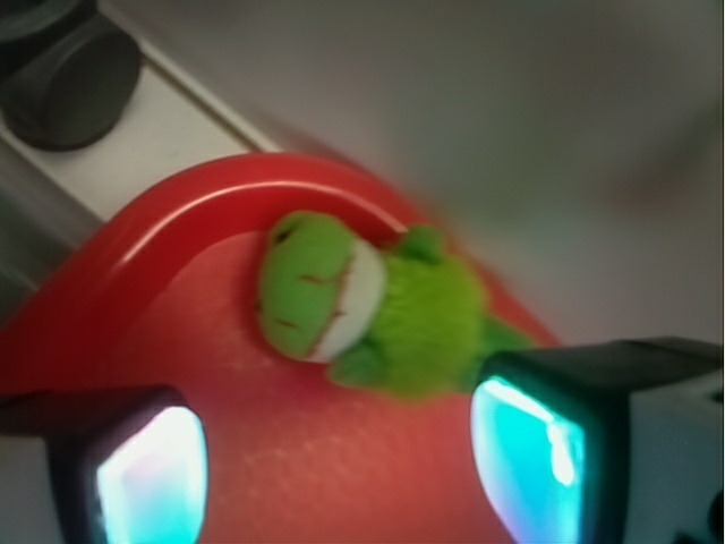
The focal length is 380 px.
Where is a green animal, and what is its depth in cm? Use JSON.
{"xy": [374, 312], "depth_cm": 8.7}
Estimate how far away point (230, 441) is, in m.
0.096
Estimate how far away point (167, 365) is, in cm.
9.4
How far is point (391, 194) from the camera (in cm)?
10.9
